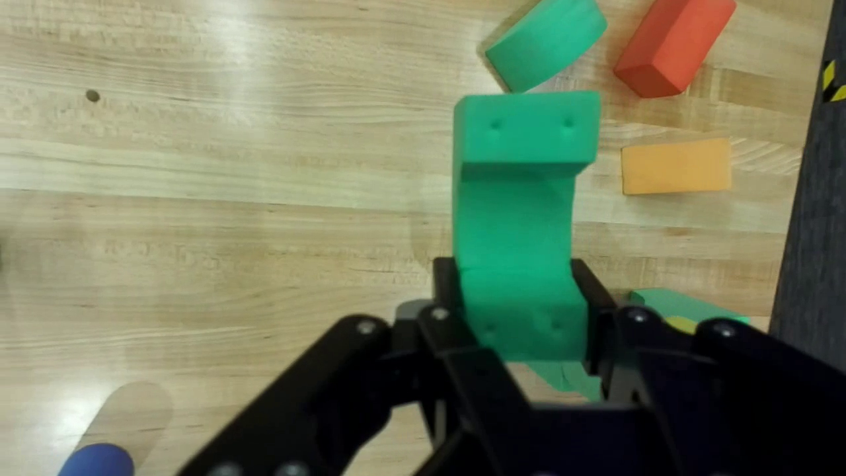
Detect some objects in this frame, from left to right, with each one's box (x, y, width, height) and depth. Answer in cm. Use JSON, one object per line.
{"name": "green curved block", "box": [453, 91, 147, 270], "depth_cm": 13.8}
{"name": "green curved block", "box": [486, 0, 121, 93], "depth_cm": 29.7}
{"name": "orange rectangular block", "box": [614, 0, 122, 98], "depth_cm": 32.6}
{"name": "orange rectangular block", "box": [621, 138, 110, 57], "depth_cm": 34.8}
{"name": "green block", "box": [630, 288, 120, 36], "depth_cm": 36.6}
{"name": "yellow block", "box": [666, 315, 31, 20], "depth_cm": 30.1}

